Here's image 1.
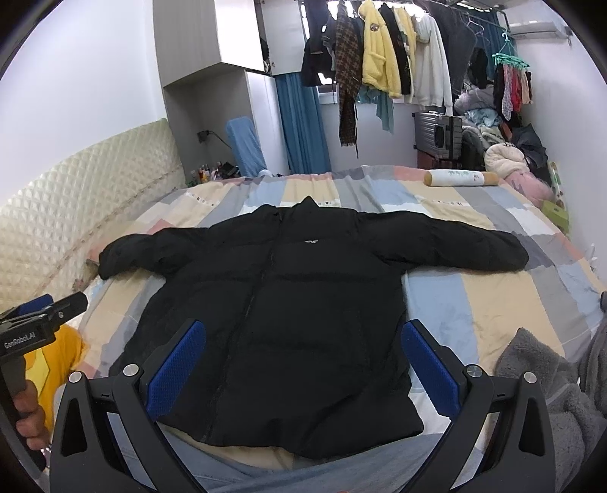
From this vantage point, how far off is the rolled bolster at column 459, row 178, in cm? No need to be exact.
78
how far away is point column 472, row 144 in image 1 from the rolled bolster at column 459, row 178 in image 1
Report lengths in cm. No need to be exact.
112
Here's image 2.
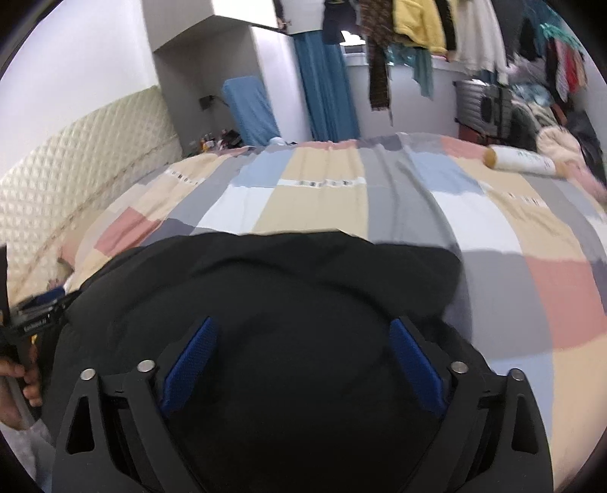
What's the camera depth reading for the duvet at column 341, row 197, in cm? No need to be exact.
48
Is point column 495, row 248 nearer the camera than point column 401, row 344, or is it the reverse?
point column 401, row 344
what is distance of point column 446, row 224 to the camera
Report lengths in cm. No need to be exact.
32
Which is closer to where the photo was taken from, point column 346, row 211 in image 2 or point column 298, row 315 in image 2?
point column 298, row 315 in image 2
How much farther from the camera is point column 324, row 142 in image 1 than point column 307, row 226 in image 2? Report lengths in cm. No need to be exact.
169
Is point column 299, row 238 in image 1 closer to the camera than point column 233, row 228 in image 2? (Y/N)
N
